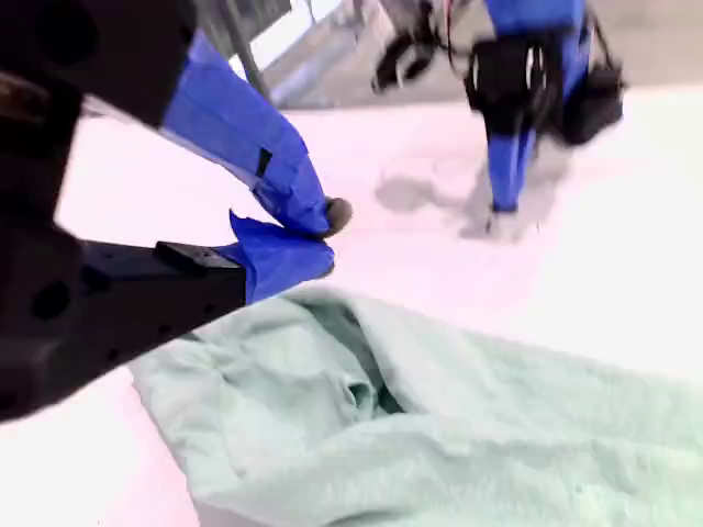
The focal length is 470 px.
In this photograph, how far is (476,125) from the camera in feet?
1.039
